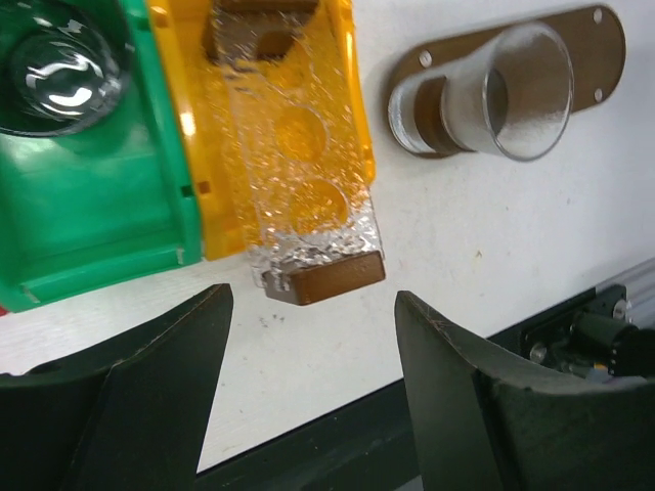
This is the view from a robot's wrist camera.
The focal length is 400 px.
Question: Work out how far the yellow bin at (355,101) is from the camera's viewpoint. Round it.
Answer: The camera is 27 centimeters from the yellow bin at (355,101).

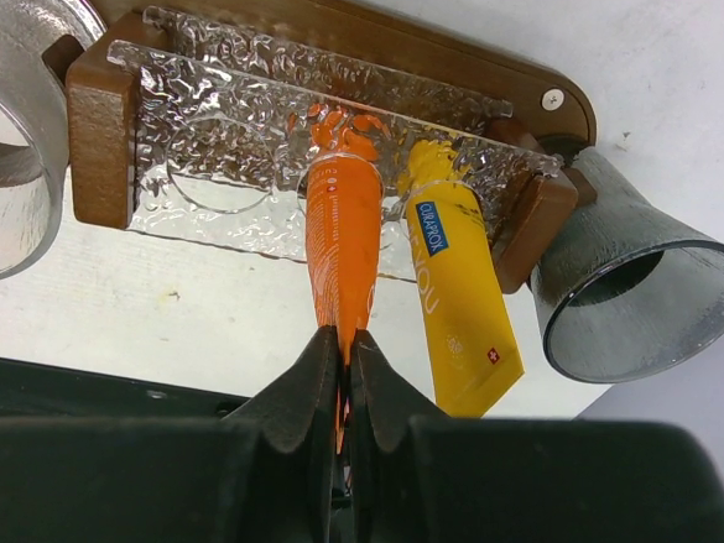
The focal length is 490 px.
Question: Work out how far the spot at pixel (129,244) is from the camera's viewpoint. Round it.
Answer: The camera is 31 centimeters from the spot at pixel (129,244).

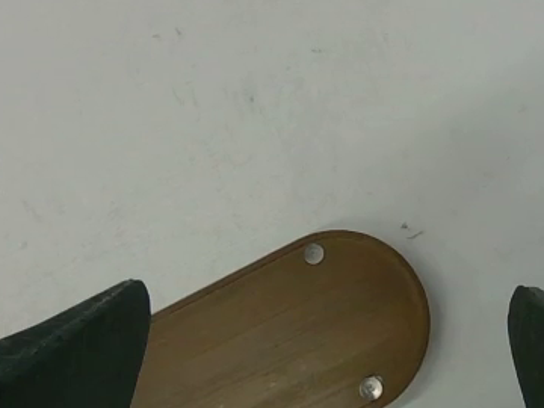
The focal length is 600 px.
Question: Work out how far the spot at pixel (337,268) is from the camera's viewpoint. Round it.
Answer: The camera is 32 centimeters from the spot at pixel (337,268).

